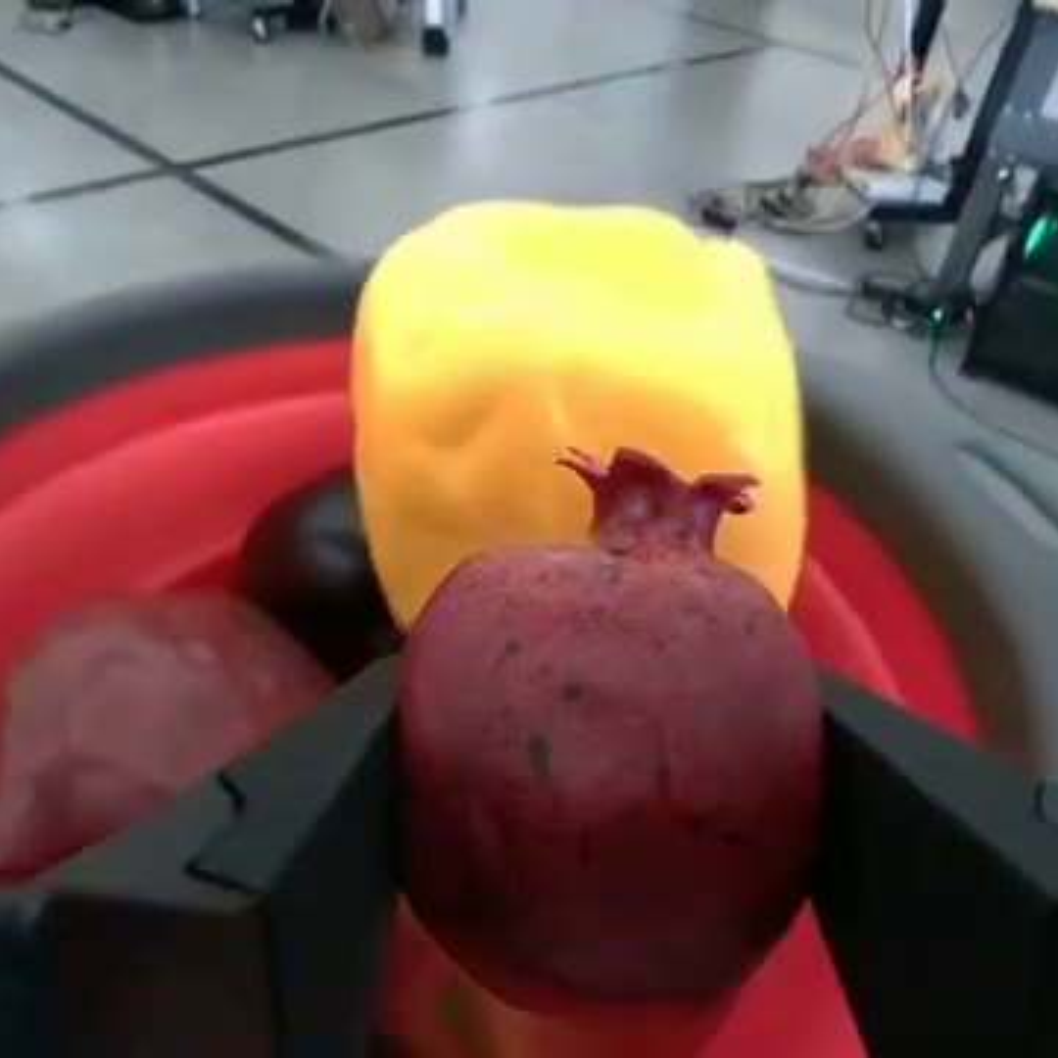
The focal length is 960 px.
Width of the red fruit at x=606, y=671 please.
3.9 cm

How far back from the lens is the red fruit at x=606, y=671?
8.7 cm

